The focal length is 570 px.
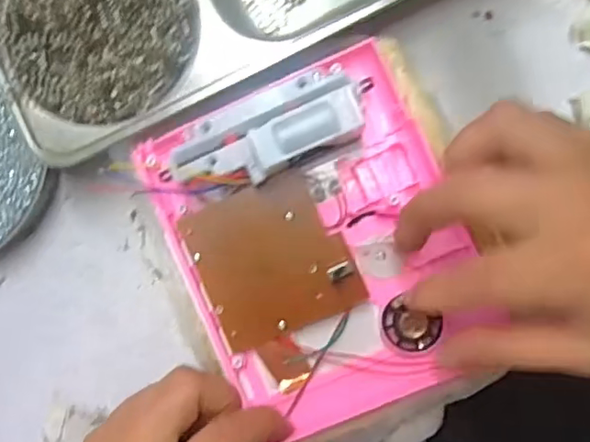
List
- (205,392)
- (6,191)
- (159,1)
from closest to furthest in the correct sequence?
(205,392)
(159,1)
(6,191)

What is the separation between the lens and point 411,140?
0.28 metres

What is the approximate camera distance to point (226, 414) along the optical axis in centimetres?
26.1

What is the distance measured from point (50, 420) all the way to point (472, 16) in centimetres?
33.1

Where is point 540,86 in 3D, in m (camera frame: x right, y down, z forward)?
(0.132, -0.072, 0.316)

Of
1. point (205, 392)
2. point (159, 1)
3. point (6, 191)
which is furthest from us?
point (6, 191)

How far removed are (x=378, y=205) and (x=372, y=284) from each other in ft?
0.13

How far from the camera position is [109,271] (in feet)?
1.07

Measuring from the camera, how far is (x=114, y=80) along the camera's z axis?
28.5 centimetres

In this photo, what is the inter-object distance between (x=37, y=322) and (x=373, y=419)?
20.0 cm

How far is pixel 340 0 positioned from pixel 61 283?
0.23 m

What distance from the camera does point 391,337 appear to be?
28.1 centimetres

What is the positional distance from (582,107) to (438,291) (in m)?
0.14

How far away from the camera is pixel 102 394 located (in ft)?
1.08

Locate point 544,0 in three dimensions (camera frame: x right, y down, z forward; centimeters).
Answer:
(13.4, -11.9, 31.7)

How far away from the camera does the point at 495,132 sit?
226mm

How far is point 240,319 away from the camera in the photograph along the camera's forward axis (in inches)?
11.20

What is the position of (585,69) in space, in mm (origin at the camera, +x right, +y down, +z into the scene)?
(155, -81, 317)

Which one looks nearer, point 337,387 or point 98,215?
point 337,387

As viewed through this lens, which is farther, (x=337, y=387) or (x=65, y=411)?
(x=65, y=411)

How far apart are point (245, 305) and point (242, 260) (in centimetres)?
2.2

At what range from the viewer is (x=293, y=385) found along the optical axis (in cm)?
29.1

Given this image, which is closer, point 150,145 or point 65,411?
point 150,145
